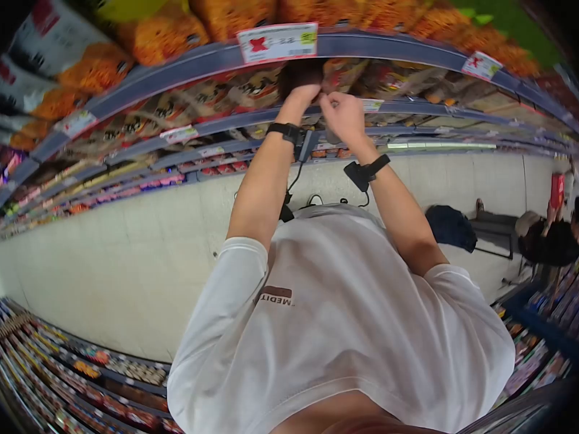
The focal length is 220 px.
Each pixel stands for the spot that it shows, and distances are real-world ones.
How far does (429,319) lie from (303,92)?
437 millimetres

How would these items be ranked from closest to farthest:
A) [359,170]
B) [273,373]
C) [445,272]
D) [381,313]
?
[273,373] → [381,313] → [445,272] → [359,170]

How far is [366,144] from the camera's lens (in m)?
0.42

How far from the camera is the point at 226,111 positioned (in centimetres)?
48.7

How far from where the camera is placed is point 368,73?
1.321 ft

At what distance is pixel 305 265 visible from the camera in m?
0.33

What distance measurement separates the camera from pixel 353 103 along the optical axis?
0.40 meters

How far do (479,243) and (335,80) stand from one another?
1365 mm

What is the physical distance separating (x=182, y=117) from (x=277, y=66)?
0.831ft

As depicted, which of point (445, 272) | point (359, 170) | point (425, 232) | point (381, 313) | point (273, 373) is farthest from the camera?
point (359, 170)

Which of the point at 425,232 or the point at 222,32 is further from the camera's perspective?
the point at 425,232

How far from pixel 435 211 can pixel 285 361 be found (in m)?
1.63

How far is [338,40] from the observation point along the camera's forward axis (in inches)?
9.07

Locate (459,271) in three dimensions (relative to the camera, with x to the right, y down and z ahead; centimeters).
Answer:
(28.0, 8.9, 27.8)

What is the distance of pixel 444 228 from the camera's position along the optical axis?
1.27m

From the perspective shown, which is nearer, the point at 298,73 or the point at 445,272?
the point at 445,272

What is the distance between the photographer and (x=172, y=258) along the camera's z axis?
1.60 meters

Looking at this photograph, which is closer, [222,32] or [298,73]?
[222,32]

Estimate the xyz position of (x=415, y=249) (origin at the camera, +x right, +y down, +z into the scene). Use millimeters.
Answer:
(239, 62, 369)

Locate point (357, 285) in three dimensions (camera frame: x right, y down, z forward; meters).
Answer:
(0.090, 0.090, 0.274)

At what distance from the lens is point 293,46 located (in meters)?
0.23

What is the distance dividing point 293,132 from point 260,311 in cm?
31.0

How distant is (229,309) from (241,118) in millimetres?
490
